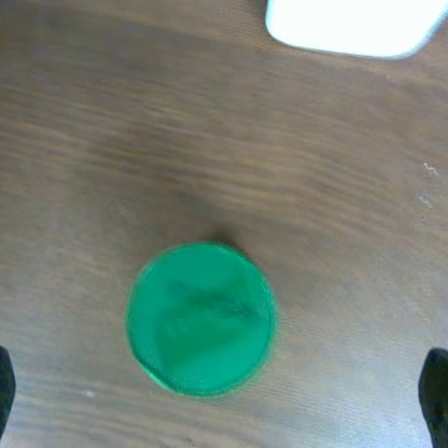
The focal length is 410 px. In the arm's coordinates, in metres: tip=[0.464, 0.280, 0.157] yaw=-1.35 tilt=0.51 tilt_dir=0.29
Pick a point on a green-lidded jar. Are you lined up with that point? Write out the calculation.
Green-lidded jar: pixel (203, 309)
Going straight down, the gripper lands at: (218, 319)
Error right in the picture: about -0.007 m
Error up in the picture: about 0.005 m
Picture right, in the arm's axes = (cos(yaw), sin(yaw)) = (cos(-1.35), sin(-1.35)) = (0.219, -0.976)
Picture up, in the arm's axes = (-sin(yaw), cos(yaw)) = (0.976, 0.219)
Move = error right * picture right + error up * picture up = -0.007 * (0.219, -0.976) + 0.005 * (0.976, 0.219) = (0.003, 0.008) m
Goal = tip + move = (0.464, 0.280) + (0.003, 0.008) = (0.467, 0.288) m
Length of the move = sqrt(0.003^2 + 0.008^2) = 0.009 m
Lined up (within 0.02 m)? 0.009 < 0.02, so yes
